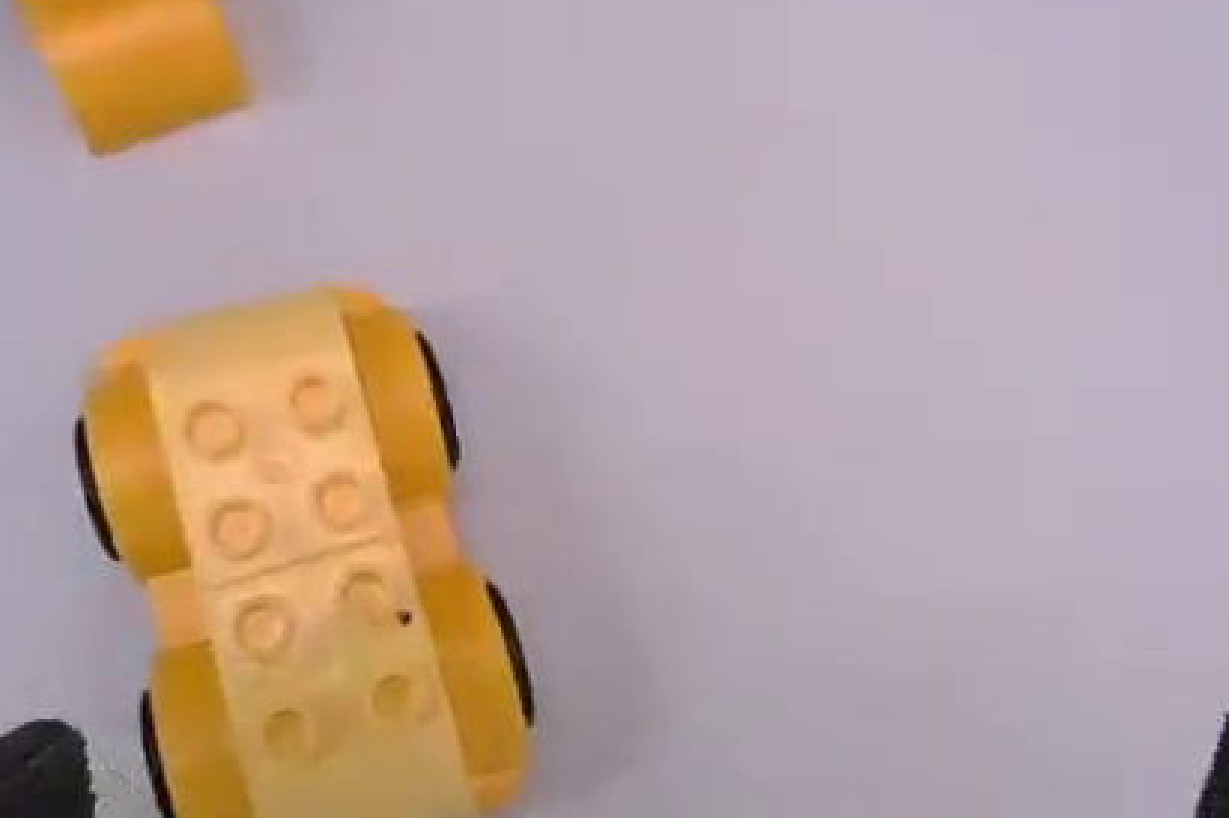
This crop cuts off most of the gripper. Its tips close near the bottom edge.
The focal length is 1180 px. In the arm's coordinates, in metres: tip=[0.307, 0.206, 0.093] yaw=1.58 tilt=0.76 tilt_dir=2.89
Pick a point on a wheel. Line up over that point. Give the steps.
Wheel: pixel (502, 610)
Spot straight below the gripper: (507, 737)
Offset right in the image ≈ -0.001 m
Offset up in the image ≈ 0.021 m
Image right, in the arm's axes = (cos(yaw), sin(yaw)) = (cos(1.58), sin(1.58)) = (-0.009, 1.000)
Image up, in the arm's axes = (-sin(yaw), cos(yaw)) = (-1.000, -0.009)
Move = offset right · image right + offset up · image up = -0.001 · (-0.009, 1.000) + 0.021 · (-1.000, -0.009) = (-0.021, -0.001) m
Target = tip + move = (0.307, 0.206) + (-0.021, -0.001) = (0.286, 0.205) m
Distance to move = √((-0.021)² + (-0.001)²) = 0.021 m
Lined up already (within 0.02 m)? 0.021 ≥ 0.02, so no
